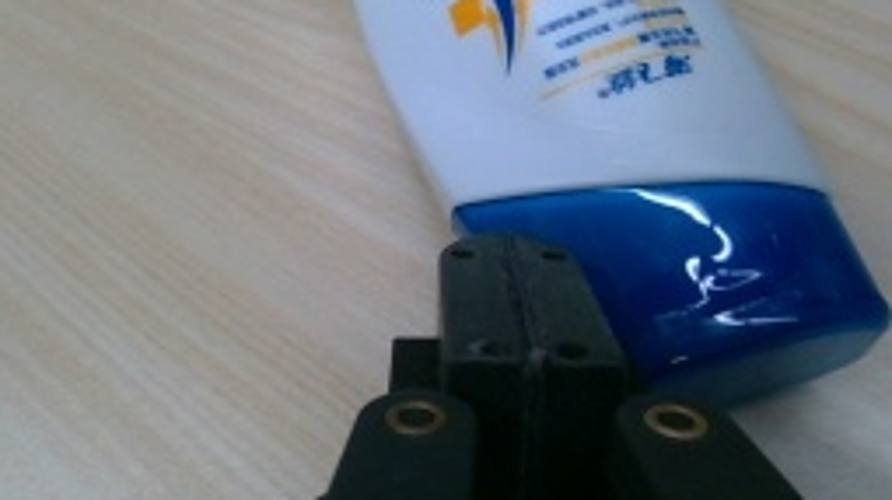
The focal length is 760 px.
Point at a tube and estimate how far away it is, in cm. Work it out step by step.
Position in the image: (603, 134)
Endpoints: (432, 178), (727, 17)
Size in pixels = sqrt((727 - 432)^2 + (178 - 17)^2) = 336 px
Real size ≈ 5.5 cm
Distance from the camera = focal length * real size / size in pixels = 760 * 5.5 / 336 = 12.4 cm
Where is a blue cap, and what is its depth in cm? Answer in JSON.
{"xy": [732, 284], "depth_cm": 10.4}
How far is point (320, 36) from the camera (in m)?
0.17
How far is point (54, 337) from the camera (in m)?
0.15
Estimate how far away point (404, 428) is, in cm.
7.0
